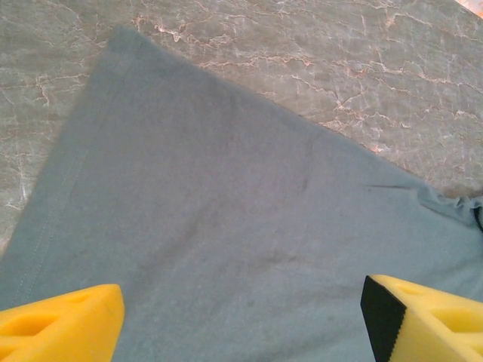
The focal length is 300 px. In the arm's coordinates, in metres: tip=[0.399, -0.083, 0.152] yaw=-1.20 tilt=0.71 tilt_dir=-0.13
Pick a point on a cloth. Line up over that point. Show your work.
Cloth: pixel (240, 222)
Where the gripper would land: (172, 255)
Gap right in the picture ≈ 0.055 m
Gap up in the picture ≈ 0.025 m
Picture right, in the arm's axes = (cos(yaw), sin(yaw)) = (cos(-1.20), sin(-1.20)) = (0.362, -0.932)
Picture up, in the arm's axes = (-sin(yaw), cos(yaw)) = (0.932, 0.362)
Move = gap right * picture right + gap up * picture up = 0.055 * (0.362, -0.932) + 0.025 * (0.932, 0.362) = (0.043, -0.042) m
Target = tip + move = (0.399, -0.083) + (0.043, -0.042) = (0.442, -0.125) m
Length of the move = sqrt(0.043^2 + (-0.042)^2) = 0.060 m
Already lined up (within 0.02 m)? 0.060 >= 0.02, so no
